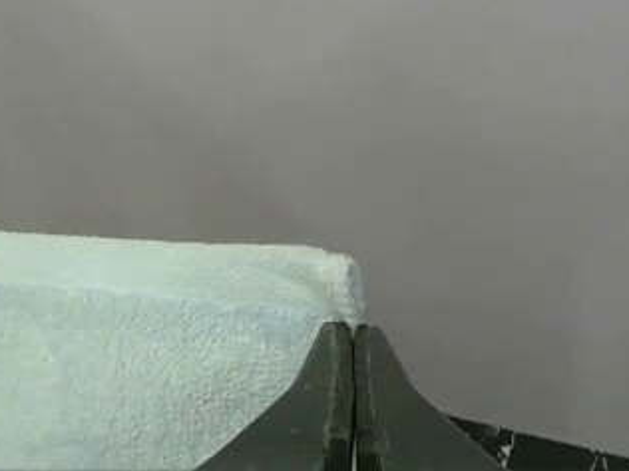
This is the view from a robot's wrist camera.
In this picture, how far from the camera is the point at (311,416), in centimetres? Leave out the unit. 9.8
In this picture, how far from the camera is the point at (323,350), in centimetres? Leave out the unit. 12.8
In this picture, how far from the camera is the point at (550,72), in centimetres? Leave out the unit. 47.2
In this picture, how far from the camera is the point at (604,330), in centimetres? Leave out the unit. 60.6
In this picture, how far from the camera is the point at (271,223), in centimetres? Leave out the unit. 69.4
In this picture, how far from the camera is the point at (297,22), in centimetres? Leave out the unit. 53.1
